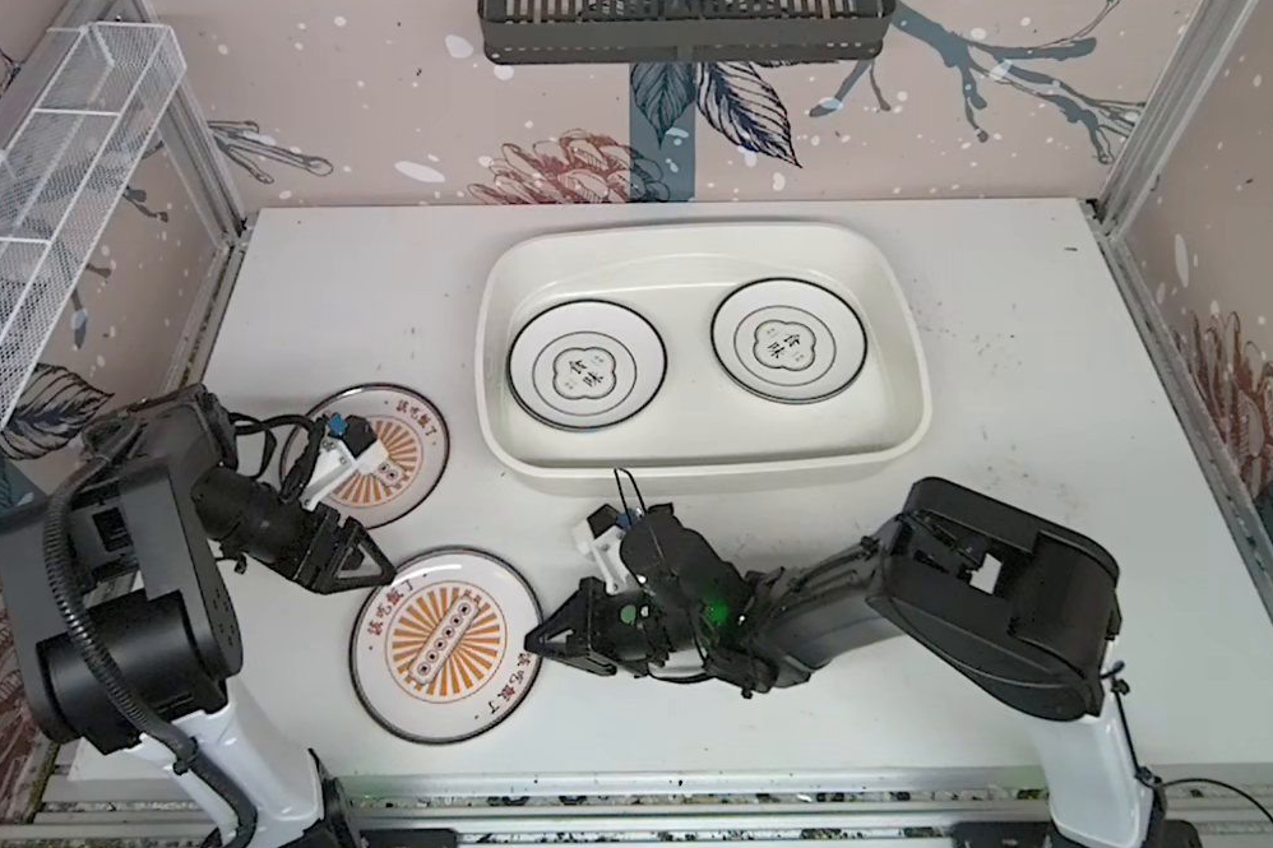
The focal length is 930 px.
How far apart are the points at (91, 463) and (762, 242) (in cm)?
74.2
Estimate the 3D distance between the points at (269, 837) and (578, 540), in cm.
35.2
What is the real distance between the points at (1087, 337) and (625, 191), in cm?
60.1
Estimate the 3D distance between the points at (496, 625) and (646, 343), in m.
0.352
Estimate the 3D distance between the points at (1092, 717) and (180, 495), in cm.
52.3
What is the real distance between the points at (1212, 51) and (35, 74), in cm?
123.2
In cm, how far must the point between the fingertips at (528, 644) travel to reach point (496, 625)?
3.8
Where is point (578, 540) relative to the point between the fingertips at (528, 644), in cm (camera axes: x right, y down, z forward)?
4.6, -9.3, 1.8
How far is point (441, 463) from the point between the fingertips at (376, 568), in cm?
14.3
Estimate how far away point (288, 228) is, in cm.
124.4
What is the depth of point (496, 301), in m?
1.047
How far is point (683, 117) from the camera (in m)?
1.172
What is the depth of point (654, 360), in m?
1.054
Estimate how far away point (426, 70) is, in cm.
112.2
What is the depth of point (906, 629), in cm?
52.7
